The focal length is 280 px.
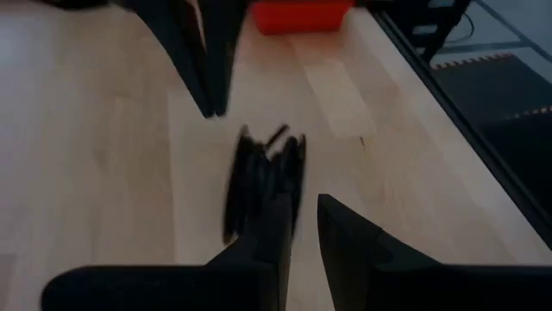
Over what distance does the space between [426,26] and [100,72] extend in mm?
475

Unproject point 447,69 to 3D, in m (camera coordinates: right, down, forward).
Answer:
(0.950, -0.495, 1.552)

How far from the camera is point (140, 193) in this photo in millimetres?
186

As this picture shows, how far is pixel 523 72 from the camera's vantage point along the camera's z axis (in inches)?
63.09

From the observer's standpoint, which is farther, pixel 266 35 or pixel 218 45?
pixel 266 35

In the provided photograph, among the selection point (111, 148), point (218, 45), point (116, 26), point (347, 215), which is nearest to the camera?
point (347, 215)

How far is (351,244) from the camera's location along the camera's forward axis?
0.227 feet

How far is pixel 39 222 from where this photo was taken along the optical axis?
170 mm

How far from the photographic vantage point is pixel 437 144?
23.5 cm

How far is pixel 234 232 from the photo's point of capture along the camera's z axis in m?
0.14

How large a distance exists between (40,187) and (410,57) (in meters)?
0.35

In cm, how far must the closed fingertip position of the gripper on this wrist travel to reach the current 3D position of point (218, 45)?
9.9

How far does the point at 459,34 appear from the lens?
1.79 m

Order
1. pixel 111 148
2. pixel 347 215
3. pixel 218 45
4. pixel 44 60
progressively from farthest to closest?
1. pixel 44 60
2. pixel 111 148
3. pixel 218 45
4. pixel 347 215

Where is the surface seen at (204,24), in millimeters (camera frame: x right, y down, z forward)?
(-38, -70, 145)

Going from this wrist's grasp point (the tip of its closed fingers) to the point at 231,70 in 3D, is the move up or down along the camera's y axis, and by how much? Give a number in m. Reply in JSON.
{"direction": "up", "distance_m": 0.069}

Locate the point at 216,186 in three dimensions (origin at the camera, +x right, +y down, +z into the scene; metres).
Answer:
(-0.043, 0.020, 0.195)

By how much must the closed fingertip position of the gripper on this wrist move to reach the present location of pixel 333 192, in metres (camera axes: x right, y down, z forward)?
(0.030, 0.005, 0.091)

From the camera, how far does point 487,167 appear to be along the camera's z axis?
22.7cm

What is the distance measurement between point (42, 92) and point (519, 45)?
2.43m

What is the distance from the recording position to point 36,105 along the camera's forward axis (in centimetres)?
21.9

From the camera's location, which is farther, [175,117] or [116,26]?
[116,26]

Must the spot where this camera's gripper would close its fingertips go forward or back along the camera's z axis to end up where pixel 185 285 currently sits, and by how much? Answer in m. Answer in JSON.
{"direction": "back", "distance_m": 0.074}

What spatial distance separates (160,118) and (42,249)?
114 millimetres

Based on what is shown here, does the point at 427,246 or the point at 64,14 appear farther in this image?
the point at 64,14

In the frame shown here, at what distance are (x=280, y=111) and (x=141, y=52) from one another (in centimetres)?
15.1
